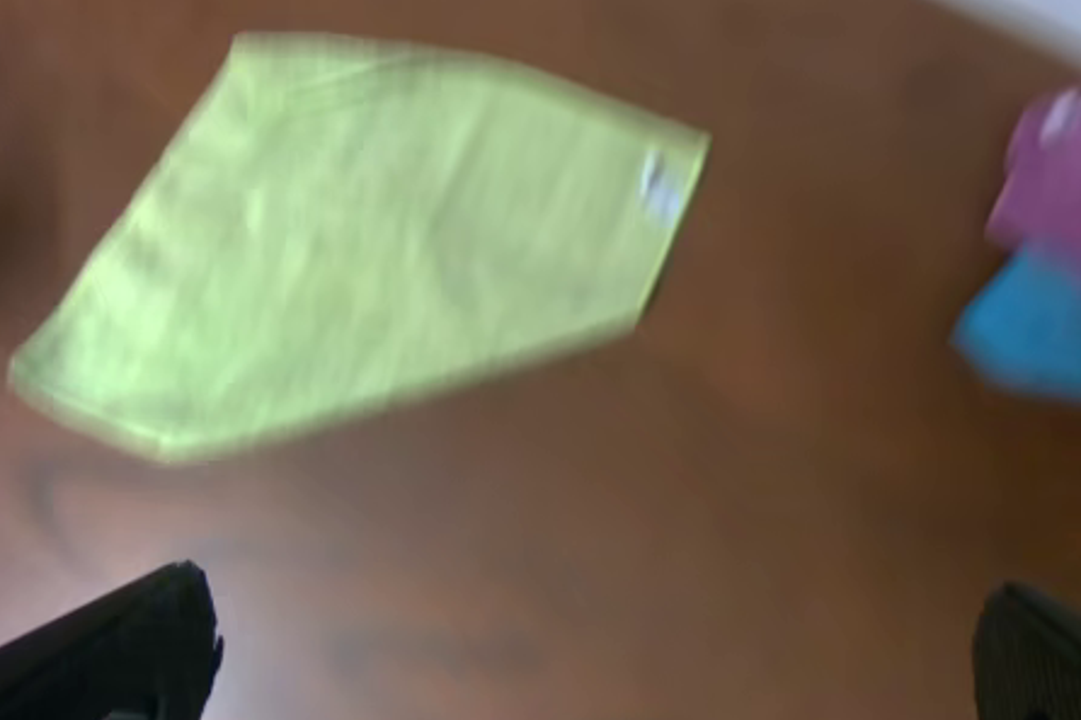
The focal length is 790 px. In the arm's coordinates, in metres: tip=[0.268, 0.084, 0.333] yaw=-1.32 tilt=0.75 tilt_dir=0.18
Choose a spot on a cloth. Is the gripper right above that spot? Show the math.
Cloth: at (393, 231)
Spot straight below the gripper: (547, 617)
Error right in the picture: about -0.099 m
Error up in the picture: about 0.221 m
Picture right, in the arm's axes = (cos(yaw), sin(yaw)) = (cos(-1.32), sin(-1.32)) = (0.248, -0.969)
Picture up, in the arm's axes = (-sin(yaw), cos(yaw)) = (0.969, 0.248)
Move = error right * picture right + error up * picture up = -0.099 * (0.248, -0.969) + 0.221 * (0.969, 0.248) = (0.190, 0.151) m
New position = tip + move = (0.268, 0.084) + (0.190, 0.151) = (0.458, 0.235) m
Distance to move = sqrt(0.190^2 + 0.151^2) = 0.243 m
Lined up (within 0.02 m)? 0.243 >= 0.02, so no
